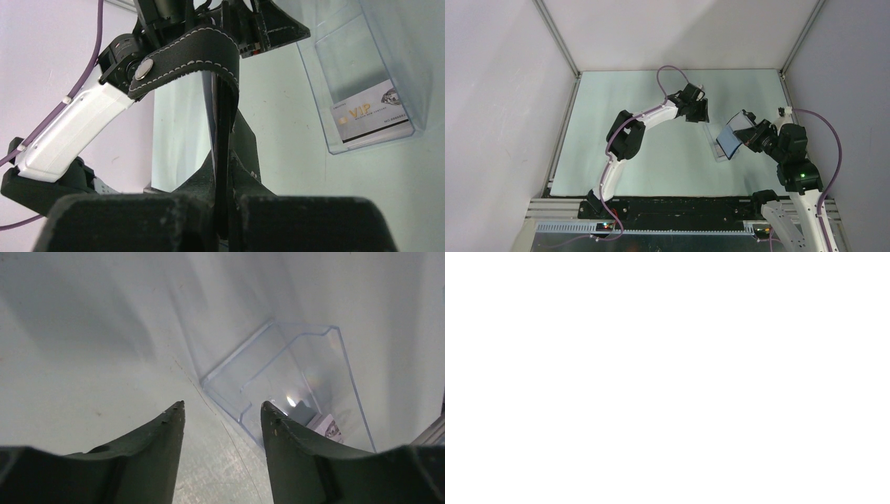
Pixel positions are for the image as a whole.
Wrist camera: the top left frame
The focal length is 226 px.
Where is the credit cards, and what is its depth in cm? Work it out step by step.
Location: (370, 118)
Endpoints: (358, 93), (381, 141)
Size in pixels = sqrt((381 - 358)^2 + (141 - 93)^2) = 53 px
Physical size ≈ 7.2 cm
Depth = focal length * physical size / size in pixels = 226 * 7.2 / 53 = 30.7 cm
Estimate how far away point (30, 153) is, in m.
0.30
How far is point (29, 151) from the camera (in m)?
0.31
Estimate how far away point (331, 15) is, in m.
0.36
